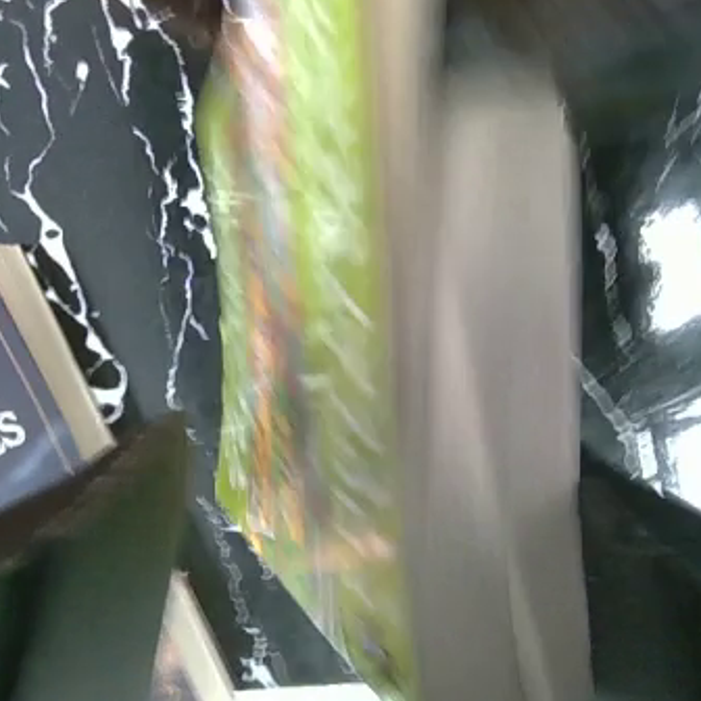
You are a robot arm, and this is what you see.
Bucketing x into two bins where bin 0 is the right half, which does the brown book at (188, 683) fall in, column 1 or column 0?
Column 1.
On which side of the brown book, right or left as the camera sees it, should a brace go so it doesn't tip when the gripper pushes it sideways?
Left.
